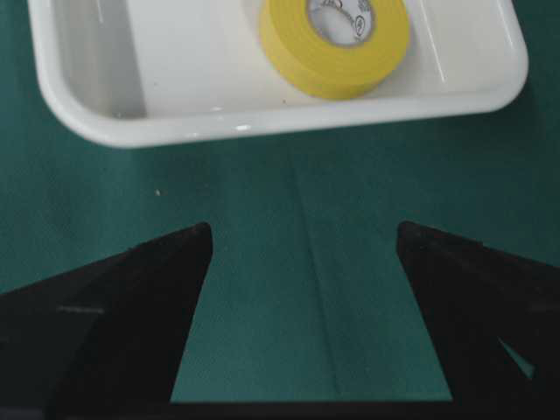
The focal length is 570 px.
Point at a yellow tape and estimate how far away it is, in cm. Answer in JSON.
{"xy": [327, 70], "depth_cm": 27.1}
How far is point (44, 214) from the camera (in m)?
0.243
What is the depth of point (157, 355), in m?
0.122
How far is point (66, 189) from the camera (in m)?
0.248
